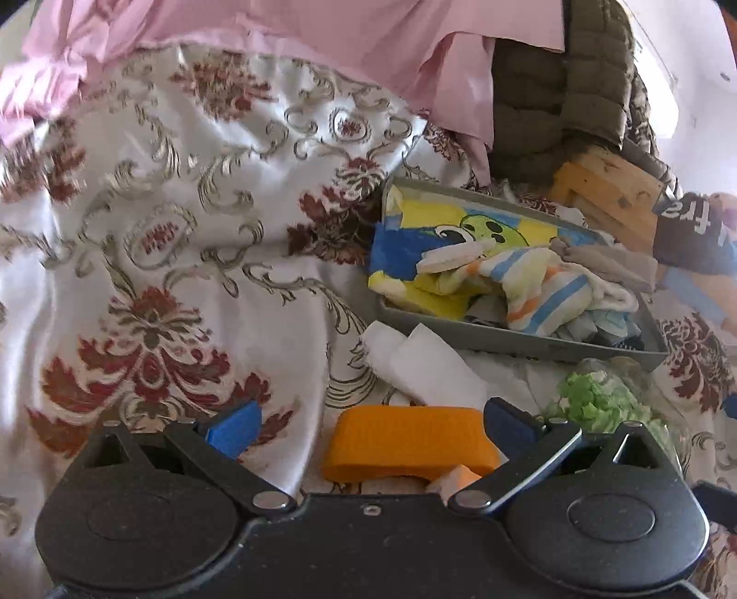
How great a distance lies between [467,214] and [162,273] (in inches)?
14.86

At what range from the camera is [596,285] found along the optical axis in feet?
0.924

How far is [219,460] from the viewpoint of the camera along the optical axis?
7.0 centimetres

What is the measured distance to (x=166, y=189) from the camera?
0.266m

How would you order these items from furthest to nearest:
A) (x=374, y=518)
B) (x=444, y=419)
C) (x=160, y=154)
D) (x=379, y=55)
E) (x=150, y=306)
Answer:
1. (x=379, y=55)
2. (x=160, y=154)
3. (x=150, y=306)
4. (x=444, y=419)
5. (x=374, y=518)

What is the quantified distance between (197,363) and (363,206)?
0.280m

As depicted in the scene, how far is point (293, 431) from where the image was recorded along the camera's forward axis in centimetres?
16.5

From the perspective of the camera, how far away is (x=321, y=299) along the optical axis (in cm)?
26.2

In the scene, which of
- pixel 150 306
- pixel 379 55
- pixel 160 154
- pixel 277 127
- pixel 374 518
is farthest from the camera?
pixel 379 55

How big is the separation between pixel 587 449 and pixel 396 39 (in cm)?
93.2

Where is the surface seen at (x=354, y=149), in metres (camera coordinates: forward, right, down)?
(0.402, -0.023, -0.214)

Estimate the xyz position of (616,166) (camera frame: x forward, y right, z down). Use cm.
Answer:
(51.8, 49.3, -30.8)

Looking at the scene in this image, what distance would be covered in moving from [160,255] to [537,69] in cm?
76.3

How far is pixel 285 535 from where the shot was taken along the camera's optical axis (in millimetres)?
50

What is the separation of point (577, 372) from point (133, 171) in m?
0.427

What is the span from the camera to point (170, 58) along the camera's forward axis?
13.13 inches

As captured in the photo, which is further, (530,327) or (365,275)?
(365,275)

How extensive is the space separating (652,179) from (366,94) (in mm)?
558

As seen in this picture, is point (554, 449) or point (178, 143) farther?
point (178, 143)

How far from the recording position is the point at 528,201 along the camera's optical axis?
58.5cm

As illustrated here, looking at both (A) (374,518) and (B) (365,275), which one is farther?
(B) (365,275)

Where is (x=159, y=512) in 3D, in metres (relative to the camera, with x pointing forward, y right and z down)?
(0.047, -0.039, 0.036)

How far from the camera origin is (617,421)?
0.647 ft
